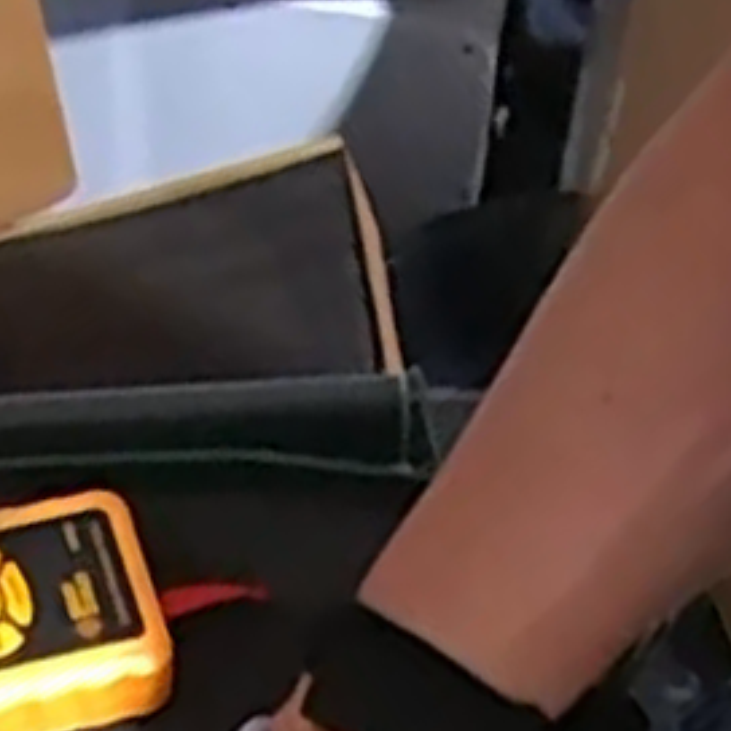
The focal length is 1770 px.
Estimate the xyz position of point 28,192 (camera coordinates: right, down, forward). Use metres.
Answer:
(-0.200, -0.103, 1.033)

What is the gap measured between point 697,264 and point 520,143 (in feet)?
3.117

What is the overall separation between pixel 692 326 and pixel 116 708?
0.195 meters

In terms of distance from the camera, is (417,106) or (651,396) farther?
(417,106)

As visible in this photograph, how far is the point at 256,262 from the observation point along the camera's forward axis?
1.000 metres

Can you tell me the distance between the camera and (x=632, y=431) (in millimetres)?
435

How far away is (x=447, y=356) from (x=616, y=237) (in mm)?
708

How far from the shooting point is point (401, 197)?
1281 mm

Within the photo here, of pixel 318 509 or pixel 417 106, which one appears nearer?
pixel 318 509

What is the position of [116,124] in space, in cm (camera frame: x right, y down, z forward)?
(-17.3, -16.8, 121.9)

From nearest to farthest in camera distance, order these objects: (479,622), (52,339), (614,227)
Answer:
(479,622) → (614,227) → (52,339)

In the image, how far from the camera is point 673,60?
1008 mm

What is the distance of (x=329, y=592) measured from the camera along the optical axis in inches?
21.37

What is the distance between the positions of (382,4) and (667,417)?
843 millimetres

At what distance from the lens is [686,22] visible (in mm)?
998

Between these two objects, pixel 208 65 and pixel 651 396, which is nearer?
pixel 651 396

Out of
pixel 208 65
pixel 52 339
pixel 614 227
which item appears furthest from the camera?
pixel 208 65

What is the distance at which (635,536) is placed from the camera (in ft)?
1.431

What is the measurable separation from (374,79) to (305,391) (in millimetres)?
645

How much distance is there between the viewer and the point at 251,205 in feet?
3.397

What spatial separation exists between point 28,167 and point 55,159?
21 mm

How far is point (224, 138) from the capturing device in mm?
1215

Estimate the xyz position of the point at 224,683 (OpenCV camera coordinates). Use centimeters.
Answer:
(-4.1, 9.3, 52.2)
